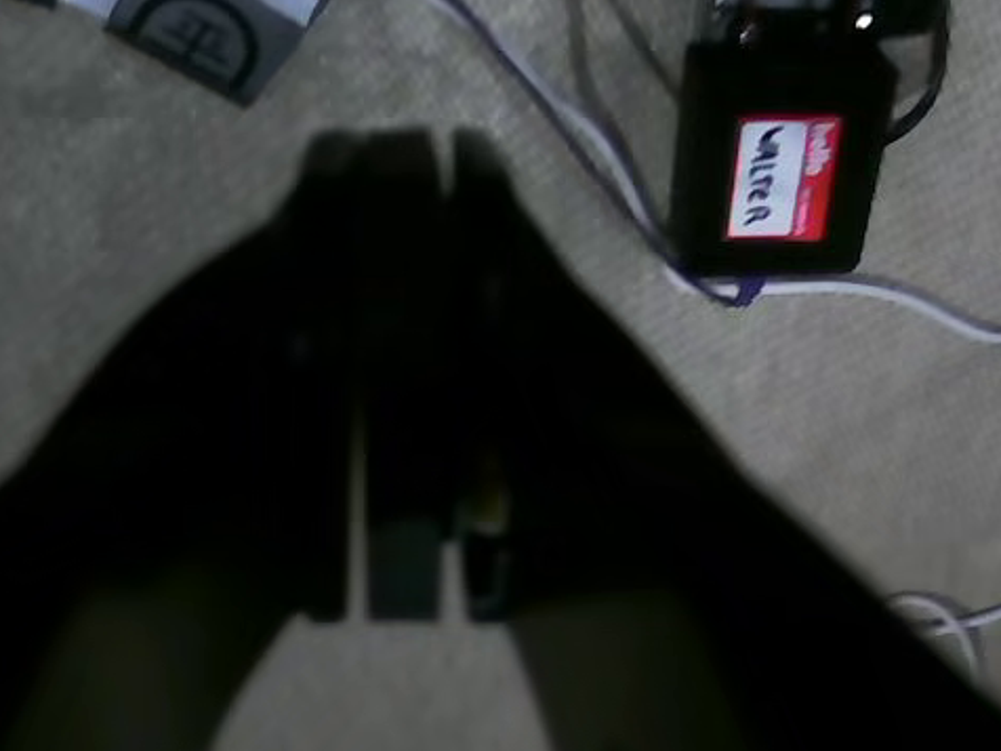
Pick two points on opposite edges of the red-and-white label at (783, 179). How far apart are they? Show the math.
Actual size: about 6.9 cm
Opposite edges: (775, 240), (792, 117)
Size in pixels = sqrt((792 - 775)^2 + (240 - 117)^2) = 124 px
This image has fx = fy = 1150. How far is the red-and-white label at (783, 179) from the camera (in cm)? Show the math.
Depth = focal length * actual size / size in pixels = 1150 * 6.9 / 124 = 64.0 cm
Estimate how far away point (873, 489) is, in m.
0.897
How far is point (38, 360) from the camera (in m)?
0.844
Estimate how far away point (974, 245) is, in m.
0.763
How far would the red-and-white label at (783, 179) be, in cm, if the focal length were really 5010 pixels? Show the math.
Depth = focal length * actual size / size in pixels = 5010 * 6.9 / 124 = 278.8 cm
